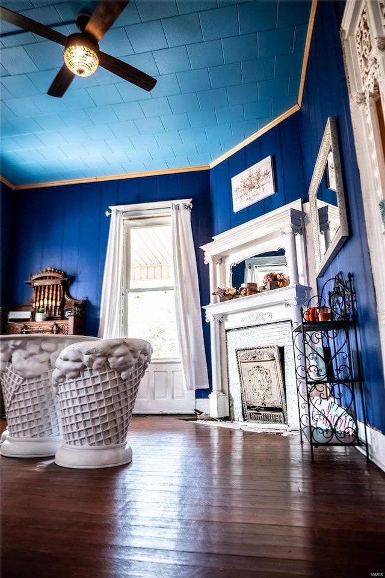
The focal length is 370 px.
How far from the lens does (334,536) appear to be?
1.05 metres

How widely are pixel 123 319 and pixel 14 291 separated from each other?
170 centimetres

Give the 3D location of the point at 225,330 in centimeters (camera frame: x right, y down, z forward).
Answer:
(40, 50, 444)

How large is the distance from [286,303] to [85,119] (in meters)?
3.15

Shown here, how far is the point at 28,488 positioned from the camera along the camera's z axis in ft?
5.14

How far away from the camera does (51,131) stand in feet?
15.0

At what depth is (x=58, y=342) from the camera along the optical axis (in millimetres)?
2254

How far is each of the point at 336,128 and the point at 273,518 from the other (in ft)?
7.59

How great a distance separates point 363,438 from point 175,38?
11.9 ft

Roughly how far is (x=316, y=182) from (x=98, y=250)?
3283 millimetres

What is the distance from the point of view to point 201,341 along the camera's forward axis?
4777 millimetres

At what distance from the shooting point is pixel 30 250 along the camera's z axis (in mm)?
5562

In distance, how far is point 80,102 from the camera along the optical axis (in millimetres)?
4078

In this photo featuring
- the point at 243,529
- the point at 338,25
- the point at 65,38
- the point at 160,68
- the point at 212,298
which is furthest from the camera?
the point at 212,298

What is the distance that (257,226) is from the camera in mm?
4199

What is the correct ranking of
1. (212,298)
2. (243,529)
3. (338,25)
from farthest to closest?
1. (212,298)
2. (338,25)
3. (243,529)

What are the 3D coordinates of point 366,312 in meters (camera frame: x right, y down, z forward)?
(0.94, 0.13, 1.98)

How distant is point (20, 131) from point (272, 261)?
3462 mm

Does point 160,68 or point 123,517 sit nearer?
point 123,517

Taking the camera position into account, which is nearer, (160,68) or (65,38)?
(65,38)

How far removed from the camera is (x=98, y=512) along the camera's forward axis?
4.17 feet

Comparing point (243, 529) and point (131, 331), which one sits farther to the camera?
point (131, 331)

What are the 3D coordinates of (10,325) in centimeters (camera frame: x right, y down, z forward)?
(-244, 50, 493)
